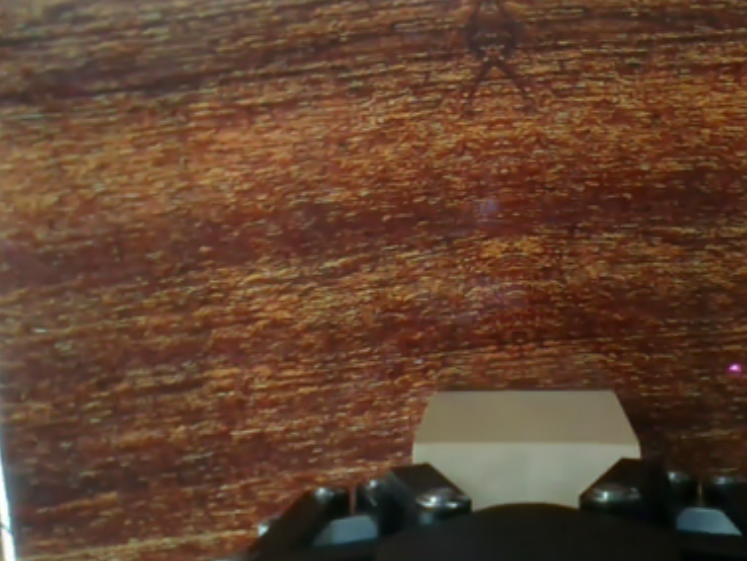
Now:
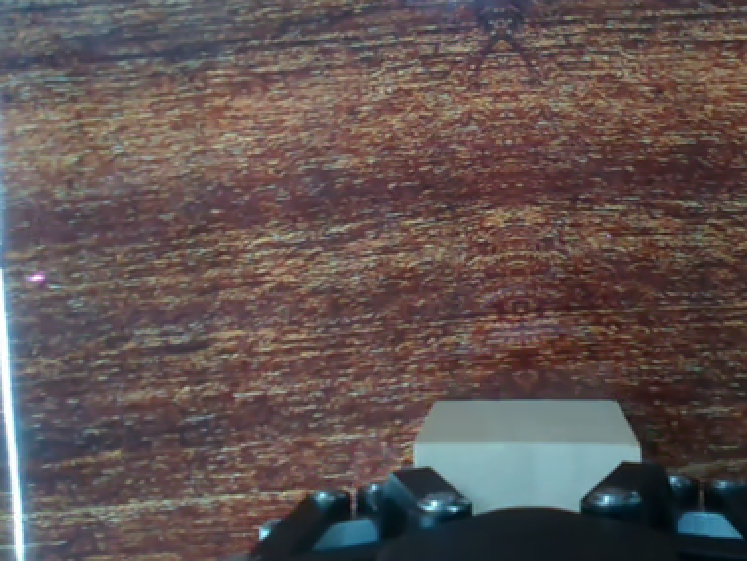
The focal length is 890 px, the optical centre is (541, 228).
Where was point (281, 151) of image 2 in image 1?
[270, 185]
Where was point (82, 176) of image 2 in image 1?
[63, 216]
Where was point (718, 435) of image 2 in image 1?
[717, 458]
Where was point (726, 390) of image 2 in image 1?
[725, 413]
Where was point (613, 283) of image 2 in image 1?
[612, 311]
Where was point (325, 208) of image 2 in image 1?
[317, 242]
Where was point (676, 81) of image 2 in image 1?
[673, 106]
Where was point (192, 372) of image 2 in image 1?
[187, 411]
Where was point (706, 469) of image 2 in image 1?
hidden
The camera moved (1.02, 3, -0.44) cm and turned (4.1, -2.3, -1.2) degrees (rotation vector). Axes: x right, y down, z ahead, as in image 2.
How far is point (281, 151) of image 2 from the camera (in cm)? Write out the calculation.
In image 1: (270, 185)
Lens distortion: small
Corrected for the turn = (270, 185) rotated by (-4.1, 2.3, 1.2) degrees = (309, 244)
Disparity in y = 244 - 151 = 93 px
Pixels from centre = 244 - 228 = 16 px
Depth = (focal length × move down - pixels from centre × move ahead) / disparity = (890 × 3 - 16 × (-0.44)) / 93 = (2670 - (-7.04)) / 93 = 2677.04 / 93 = 28.8 cm
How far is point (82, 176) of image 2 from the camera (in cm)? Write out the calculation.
In image 1: (63, 216)
Lens distortion: small
Corrected for the turn = (63, 216) rotated by (-4.1, 2.3, 1.2) degrees = (107, 270)
Disparity in y = 270 - 176 = 94 px
Pixels from centre = 270 - 228 = 42 px
Depth = (focal length × move down - pixels from centre × move ahead) / disparity = (890 × 3 - 42 × (-0.44)) / 94 = (2670 - (-18.48)) / 94 = 2688.48 / 94 = 28.6 cm
